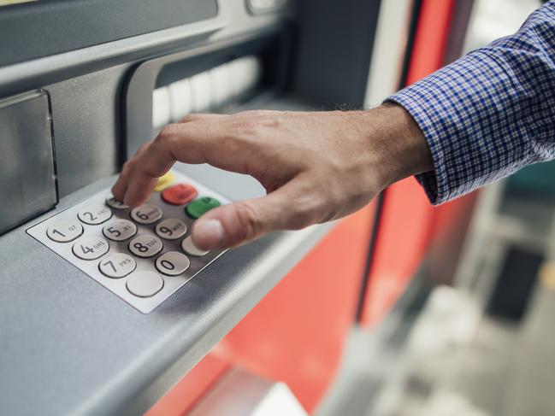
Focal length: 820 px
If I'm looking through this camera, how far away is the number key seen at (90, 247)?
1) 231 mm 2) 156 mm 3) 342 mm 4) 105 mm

3

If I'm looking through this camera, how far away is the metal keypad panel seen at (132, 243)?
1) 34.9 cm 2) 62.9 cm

1

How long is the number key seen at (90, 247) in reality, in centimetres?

1.5 cm

